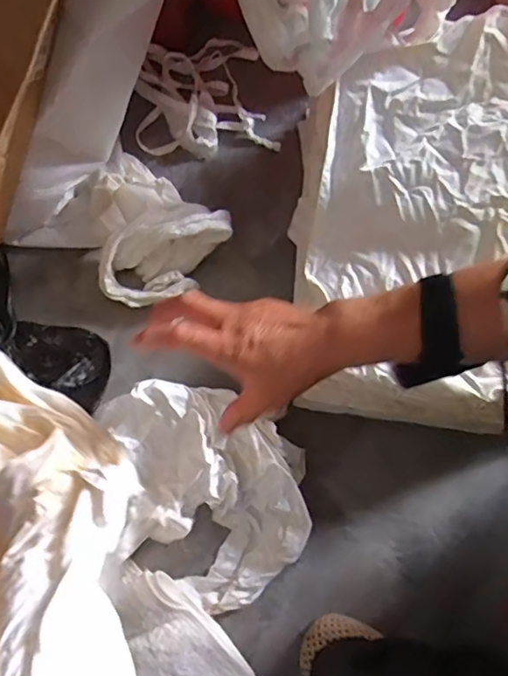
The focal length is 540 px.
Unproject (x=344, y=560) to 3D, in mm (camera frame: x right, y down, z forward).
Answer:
(103, 252, 613)

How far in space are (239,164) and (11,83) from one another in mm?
385

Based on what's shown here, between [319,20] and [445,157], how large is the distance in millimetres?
189

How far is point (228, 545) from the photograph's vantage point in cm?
61.8

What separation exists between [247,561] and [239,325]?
1.034ft

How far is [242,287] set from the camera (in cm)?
70.6

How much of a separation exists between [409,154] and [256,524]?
438mm

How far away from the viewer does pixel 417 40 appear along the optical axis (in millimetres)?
585

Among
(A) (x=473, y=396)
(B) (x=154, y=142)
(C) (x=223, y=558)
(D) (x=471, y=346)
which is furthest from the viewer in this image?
(B) (x=154, y=142)

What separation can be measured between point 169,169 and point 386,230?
12.56 inches

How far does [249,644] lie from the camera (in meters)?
0.604

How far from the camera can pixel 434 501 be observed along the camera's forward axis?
63.1 cm

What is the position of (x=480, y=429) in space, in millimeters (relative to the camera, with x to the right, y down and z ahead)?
(259, 104, 618)

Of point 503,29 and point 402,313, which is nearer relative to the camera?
point 402,313

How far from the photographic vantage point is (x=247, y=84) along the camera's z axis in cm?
74.9

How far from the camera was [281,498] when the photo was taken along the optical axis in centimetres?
58.5

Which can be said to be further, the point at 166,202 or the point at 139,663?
the point at 166,202

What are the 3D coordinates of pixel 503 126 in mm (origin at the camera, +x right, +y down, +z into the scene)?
(252, -214, 547)

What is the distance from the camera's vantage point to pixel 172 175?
725mm

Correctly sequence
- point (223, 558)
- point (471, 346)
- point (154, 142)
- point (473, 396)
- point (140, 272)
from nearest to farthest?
point (471, 346) < point (473, 396) < point (223, 558) < point (140, 272) < point (154, 142)

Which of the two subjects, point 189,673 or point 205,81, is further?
point 205,81

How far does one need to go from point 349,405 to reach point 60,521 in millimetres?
358

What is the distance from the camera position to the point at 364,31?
1.751 ft
